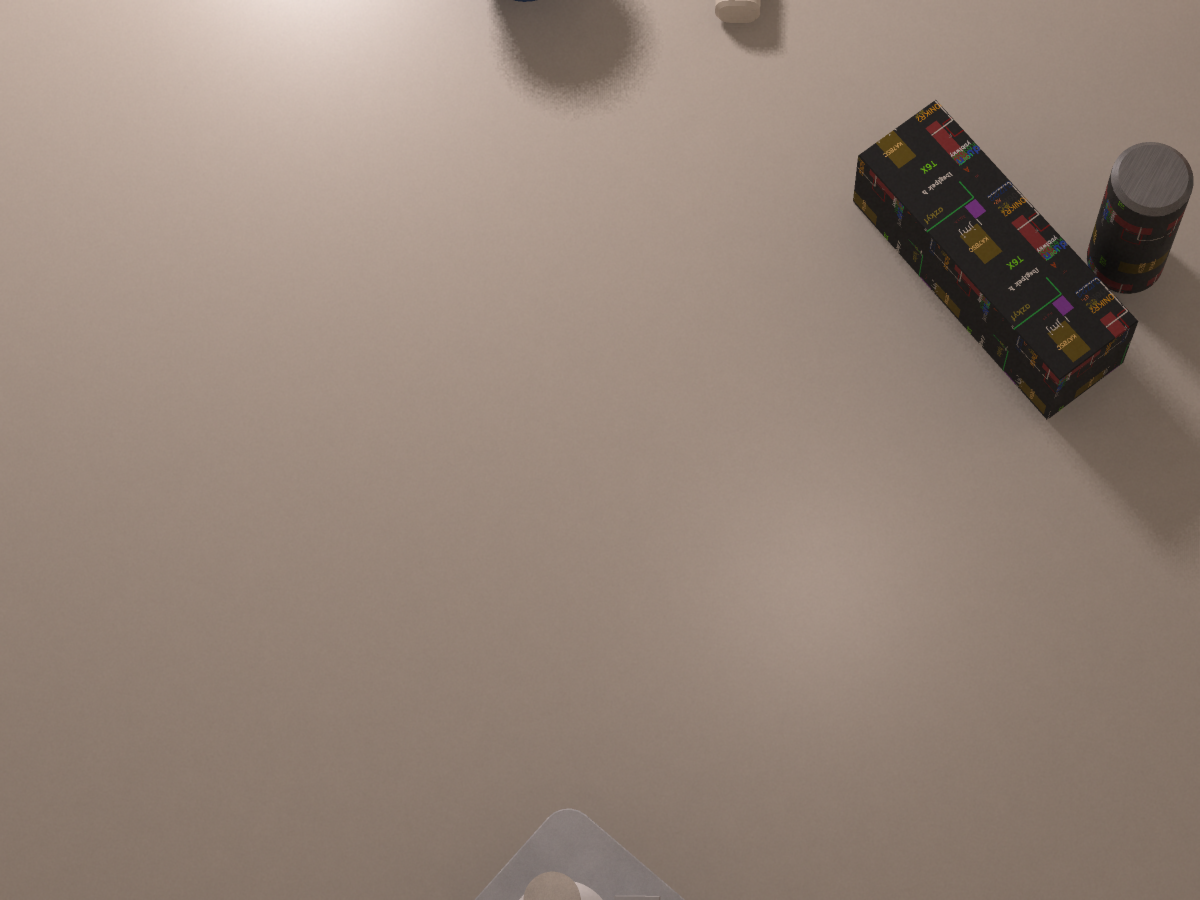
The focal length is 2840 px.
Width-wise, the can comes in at 0.05m.
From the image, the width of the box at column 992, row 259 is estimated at 0.09m.
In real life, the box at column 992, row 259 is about 0.22m long.
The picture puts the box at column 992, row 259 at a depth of 1.88m.
